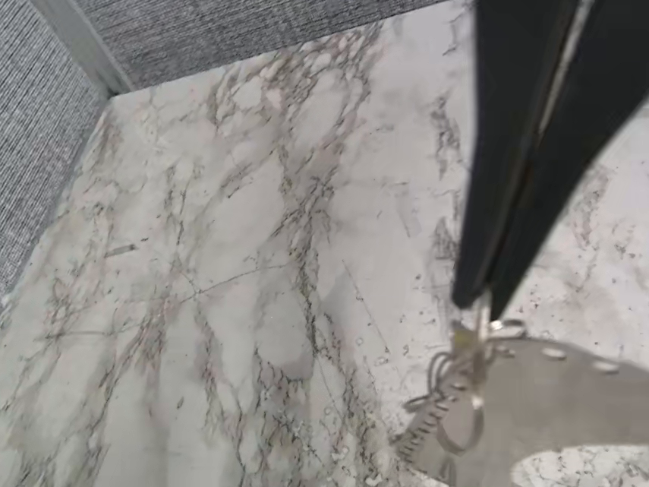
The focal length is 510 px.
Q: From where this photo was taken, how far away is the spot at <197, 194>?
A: The camera is separated from the spot at <197, 194> by 550 millimetres.
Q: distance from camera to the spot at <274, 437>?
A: The camera is separated from the spot at <274, 437> by 367 millimetres.
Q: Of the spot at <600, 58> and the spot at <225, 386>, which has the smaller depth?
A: Measured from the camera, the closer of the spot at <600, 58> and the spot at <225, 386> is the spot at <600, 58>.
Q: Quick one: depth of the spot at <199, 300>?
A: The distance between the lens and the spot at <199, 300> is 463 millimetres.
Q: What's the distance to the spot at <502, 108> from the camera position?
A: The spot at <502, 108> sits 92 millimetres from the camera.
